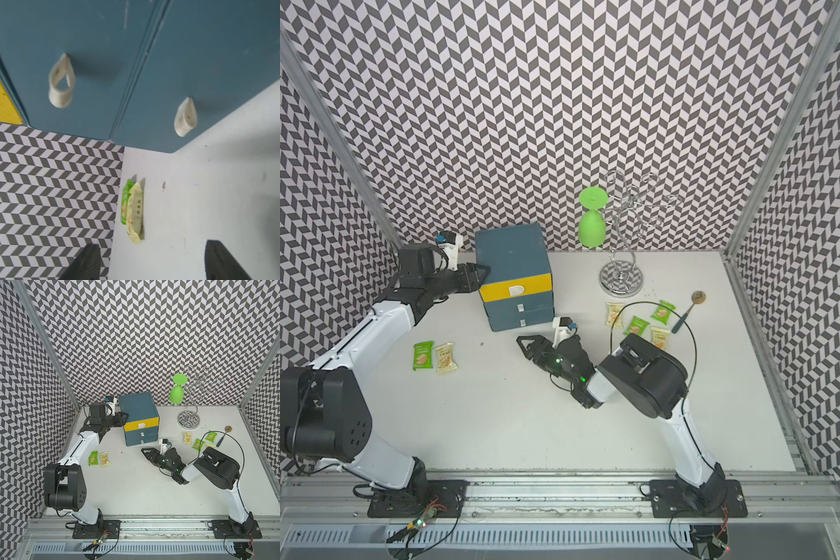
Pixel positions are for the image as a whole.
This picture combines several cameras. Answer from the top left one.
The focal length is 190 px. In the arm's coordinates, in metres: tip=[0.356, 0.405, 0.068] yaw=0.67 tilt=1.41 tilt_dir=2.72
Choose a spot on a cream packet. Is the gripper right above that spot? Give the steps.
Cream packet: at (134, 212)
Going straight down, the gripper lands at: (235, 251)
Error right in the picture ≈ -0.160 m
Error up in the picture ≈ 0.057 m
Picture right, in the arm's axes = (cos(yaw), sin(yaw)) = (cos(0.67), sin(0.67)) = (0.784, 0.621)
Picture up, in the arm's axes = (-sin(yaw), cos(yaw)) = (-0.621, 0.784)
Move = error right × picture right + error up × picture up = -0.160 × (0.784, 0.621) + 0.057 × (-0.621, 0.784) = (-0.161, -0.055) m
New position = tip + move = (0.356, 0.405) + (-0.161, -0.055) = (0.195, 0.350) m
Length of the move = √((-0.161)² + (-0.055)²) = 0.170 m
Lined up (within 0.02 m)? 0.170 ≥ 0.02, so no
